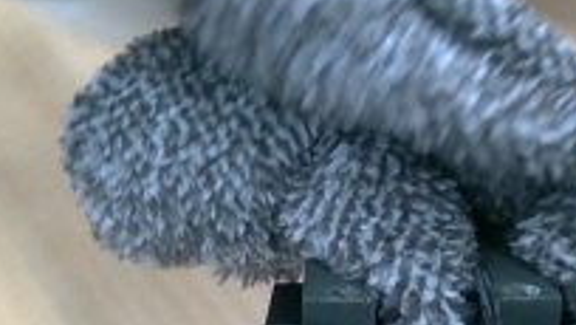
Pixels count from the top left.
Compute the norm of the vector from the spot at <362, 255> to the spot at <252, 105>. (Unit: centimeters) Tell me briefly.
About 3 centimeters.
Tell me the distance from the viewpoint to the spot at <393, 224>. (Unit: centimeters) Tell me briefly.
I'd say 8 centimeters.
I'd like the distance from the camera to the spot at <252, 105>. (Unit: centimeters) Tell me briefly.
The depth is 9 centimeters.
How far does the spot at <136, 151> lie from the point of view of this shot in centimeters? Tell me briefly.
Somewhere near 9 centimeters.
